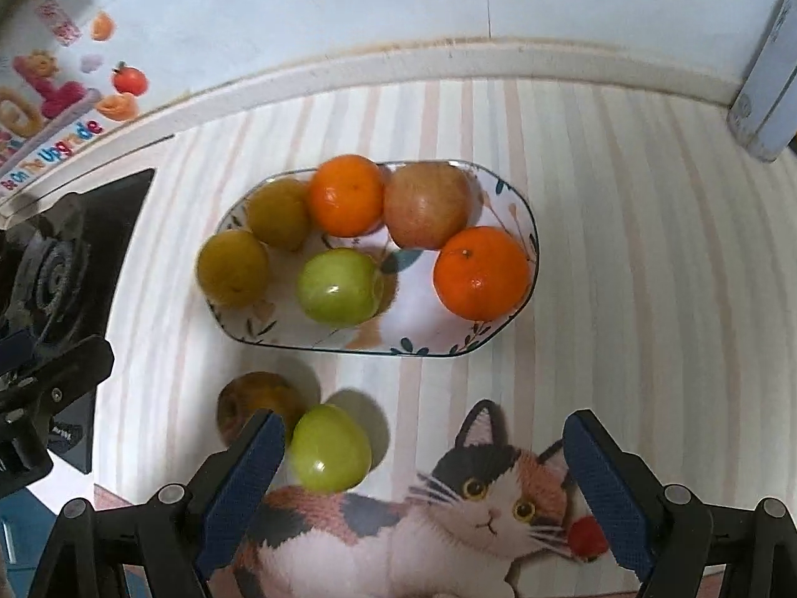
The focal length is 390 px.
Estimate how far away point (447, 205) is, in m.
0.25
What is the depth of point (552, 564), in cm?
22.1
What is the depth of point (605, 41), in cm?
29.5
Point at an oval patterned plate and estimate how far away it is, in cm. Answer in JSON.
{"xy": [276, 336], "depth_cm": 28.2}
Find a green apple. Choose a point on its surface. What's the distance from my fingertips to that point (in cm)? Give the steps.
Where the fingertips would meet: pixel (426, 415), depth ≈ 12.9 cm
Green apple: pixel (338, 287), depth ≈ 24.8 cm
Forward = object depth - fingertip depth = 24.8 - 12.9 = 11.9 cm
Right of the fingertips ≈ -5.6 cm
Down from the fingertips ≈ -5.0 cm
Straight-line distance = √(forward² + right² + down²) = √(11.9² + (-5.6)² + (-5.0)²) = 14.1 cm
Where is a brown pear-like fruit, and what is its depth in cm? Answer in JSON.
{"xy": [247, 398], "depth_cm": 23.4}
